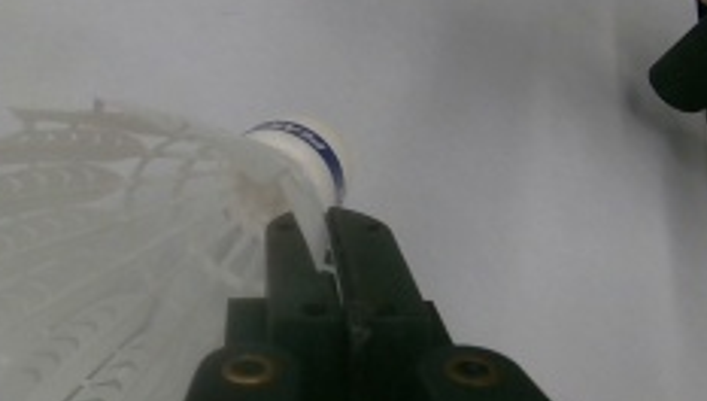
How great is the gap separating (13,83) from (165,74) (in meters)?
0.041

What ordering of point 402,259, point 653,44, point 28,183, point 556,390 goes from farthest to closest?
point 653,44 > point 556,390 > point 28,183 > point 402,259

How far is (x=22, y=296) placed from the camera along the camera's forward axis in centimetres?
11.7

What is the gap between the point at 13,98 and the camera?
15.5 centimetres

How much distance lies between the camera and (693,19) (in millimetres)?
333

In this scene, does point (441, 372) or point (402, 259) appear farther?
point (402, 259)

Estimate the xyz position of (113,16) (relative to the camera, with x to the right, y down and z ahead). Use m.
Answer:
(-0.069, -0.053, 0.184)

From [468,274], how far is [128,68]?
0.110 m

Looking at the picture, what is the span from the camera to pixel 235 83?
19.0 cm

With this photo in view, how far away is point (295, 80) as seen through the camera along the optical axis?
201 mm

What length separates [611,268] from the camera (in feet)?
0.712

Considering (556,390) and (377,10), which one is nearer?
(556,390)

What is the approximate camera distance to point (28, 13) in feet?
0.560

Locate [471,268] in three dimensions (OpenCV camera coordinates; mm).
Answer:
(32, 19, 191)

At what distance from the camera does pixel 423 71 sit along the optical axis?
22.9cm

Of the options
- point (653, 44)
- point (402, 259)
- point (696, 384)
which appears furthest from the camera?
point (653, 44)

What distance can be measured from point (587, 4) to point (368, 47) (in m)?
0.123

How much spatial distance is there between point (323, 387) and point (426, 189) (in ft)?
0.411

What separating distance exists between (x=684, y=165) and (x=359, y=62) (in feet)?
0.436

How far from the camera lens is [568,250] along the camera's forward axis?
0.698ft

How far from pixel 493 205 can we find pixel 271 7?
0.309ft

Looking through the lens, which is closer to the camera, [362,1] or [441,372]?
[441,372]

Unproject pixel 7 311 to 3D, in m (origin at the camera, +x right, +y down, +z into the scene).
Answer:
(-0.064, 0.020, 0.113)
